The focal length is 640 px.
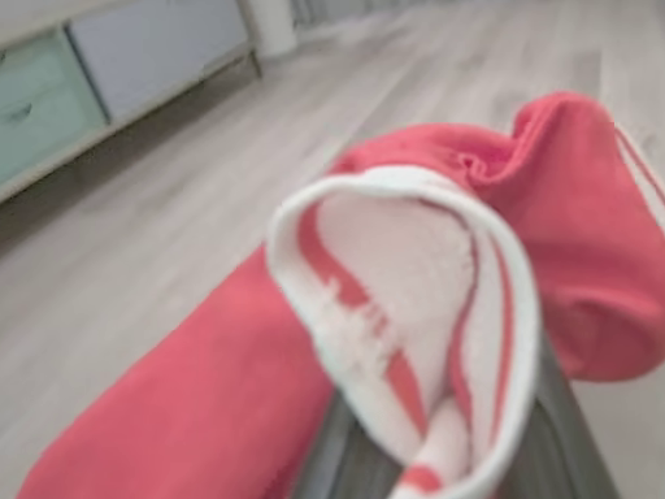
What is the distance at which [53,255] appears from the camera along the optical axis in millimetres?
1745

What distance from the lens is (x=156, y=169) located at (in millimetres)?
2110

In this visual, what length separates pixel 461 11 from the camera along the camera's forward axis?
9.814 ft

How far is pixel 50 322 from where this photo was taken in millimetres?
1449

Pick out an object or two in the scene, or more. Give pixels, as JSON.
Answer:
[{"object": "garment", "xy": [450, 291]}]

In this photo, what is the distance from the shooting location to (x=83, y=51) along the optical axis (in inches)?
78.05

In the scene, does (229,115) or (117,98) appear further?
(229,115)

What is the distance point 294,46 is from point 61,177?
1.348m

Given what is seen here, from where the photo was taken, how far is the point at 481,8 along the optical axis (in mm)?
2925

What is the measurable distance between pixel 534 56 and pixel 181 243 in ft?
4.315

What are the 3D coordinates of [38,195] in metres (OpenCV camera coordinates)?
(-0.928, -0.179, 2.211)

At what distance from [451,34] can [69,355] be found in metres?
1.986

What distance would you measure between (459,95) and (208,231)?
883mm

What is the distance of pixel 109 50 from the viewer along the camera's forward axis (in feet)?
6.784

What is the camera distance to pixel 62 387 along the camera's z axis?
48.46 inches

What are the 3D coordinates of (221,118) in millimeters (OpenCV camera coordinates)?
(-400, -485, 2423)

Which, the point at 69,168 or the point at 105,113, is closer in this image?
the point at 105,113

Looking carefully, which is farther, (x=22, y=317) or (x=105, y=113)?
(x=105, y=113)
